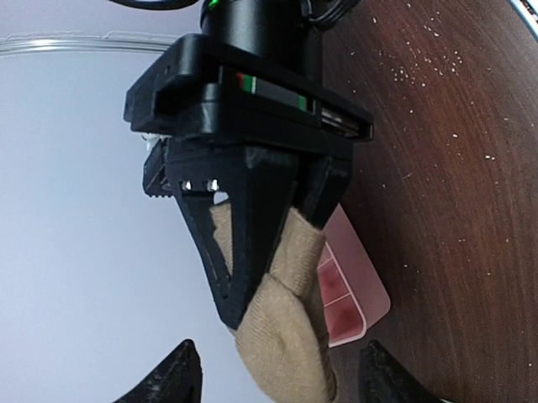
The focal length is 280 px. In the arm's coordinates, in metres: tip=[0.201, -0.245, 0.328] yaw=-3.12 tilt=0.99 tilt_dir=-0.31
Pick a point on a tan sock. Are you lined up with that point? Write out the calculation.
Tan sock: at (281, 335)
Spot straight below the gripper: (281, 355)
Error right in the image ≈ -0.003 m
Error up in the image ≈ 0.007 m
Image right, in the arm's axes = (cos(yaw), sin(yaw)) = (cos(-3.12), sin(-3.12)) = (-1.000, -0.022)
Image up, in the arm's axes = (-sin(yaw), cos(yaw)) = (0.022, -1.000)
Move = error right · image right + error up · image up = -0.003 · (-1.000, -0.022) + 0.007 · (0.022, -1.000) = (0.003, -0.007) m
New position = tip + move = (0.201, -0.245) + (0.003, -0.007) = (0.204, -0.252) m
Length of the move = √(0.003² + (-0.007)²) = 0.008 m
Lined up (within 0.02 m)? 0.008 < 0.02, so yes
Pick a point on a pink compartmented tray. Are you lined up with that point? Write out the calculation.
Pink compartmented tray: at (354, 293)
Spot straight below the gripper: (281, 355)
Error right in the image ≈ -0.154 m, after correcting for the viewing angle (in raw pixels, the point is right of the landing spot)
Error up in the image ≈ -0.100 m, after correcting for the viewing angle (in raw pixels, the point is above the landing spot)
Image right, in the arm's axes = (cos(yaw), sin(yaw)) = (cos(-3.12), sin(-3.12)) = (-1.000, -0.022)
Image up, in the arm's axes = (-sin(yaw), cos(yaw)) = (0.022, -1.000)
Move = error right · image right + error up · image up = -0.154 · (-1.000, -0.022) + (-0.100) · (0.022, -1.000) = (0.152, 0.103) m
New position = tip + move = (0.201, -0.245) + (0.152, 0.103) = (0.353, -0.142) m
Length of the move = √(0.152² + 0.103²) = 0.184 m
Lined up (within 0.02 m)? 0.184 ≥ 0.02, so no
